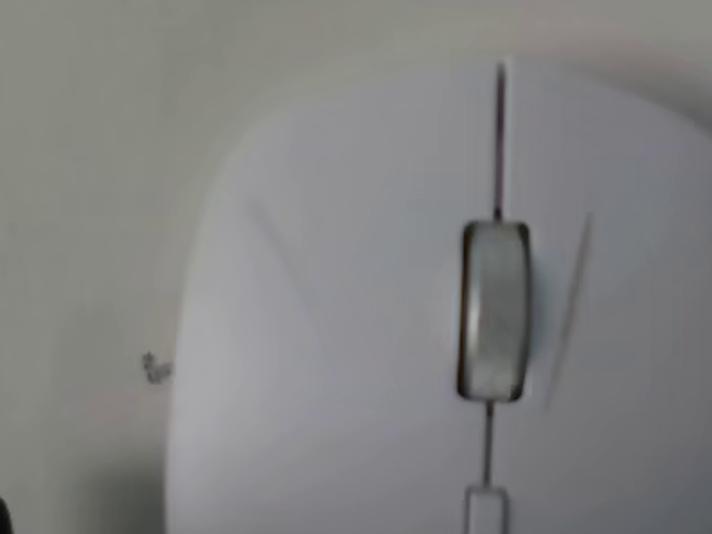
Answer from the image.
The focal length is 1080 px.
> Under 7 centimeters from the camera, point (x=560, y=142)? Yes or no?
no
> What's the depth to point (x=597, y=89)? Report lengths in centimeters.
about 11.3 centimeters
> Guess how far point (x=139, y=121) is from the lens. Report lengths in centimeters.
about 12.5 centimeters
> Which is at less depth: point (x=369, y=522) or point (x=126, y=470)?
point (x=369, y=522)
